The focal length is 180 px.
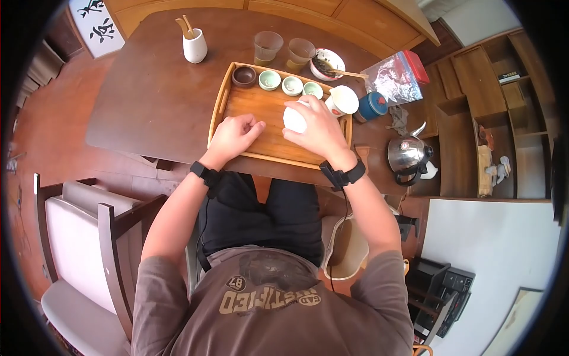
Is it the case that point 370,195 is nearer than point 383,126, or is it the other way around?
point 370,195

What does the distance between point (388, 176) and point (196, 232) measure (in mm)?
683

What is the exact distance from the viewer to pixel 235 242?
1.563ft

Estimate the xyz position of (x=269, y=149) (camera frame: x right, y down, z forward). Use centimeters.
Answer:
(-4.5, -7.5, 46.0)

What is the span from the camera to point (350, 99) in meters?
0.424

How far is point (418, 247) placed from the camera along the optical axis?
5.084 ft

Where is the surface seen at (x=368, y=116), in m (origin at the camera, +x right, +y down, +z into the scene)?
(0.241, -0.184, 0.477)

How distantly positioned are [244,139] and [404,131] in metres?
0.591

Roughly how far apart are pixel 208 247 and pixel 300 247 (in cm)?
27.5

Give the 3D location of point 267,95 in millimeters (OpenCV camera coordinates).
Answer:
(-53, -223, 450)

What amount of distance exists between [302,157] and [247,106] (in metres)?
0.198

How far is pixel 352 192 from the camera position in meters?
0.347

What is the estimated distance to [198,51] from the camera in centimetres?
35.9

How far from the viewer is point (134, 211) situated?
1.830 ft

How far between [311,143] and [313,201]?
0.324 meters

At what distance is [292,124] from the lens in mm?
368

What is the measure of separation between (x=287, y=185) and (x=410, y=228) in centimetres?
155.7

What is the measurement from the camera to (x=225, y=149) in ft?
1.124

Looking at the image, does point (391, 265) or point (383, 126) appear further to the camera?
point (383, 126)

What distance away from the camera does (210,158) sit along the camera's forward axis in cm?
33.5
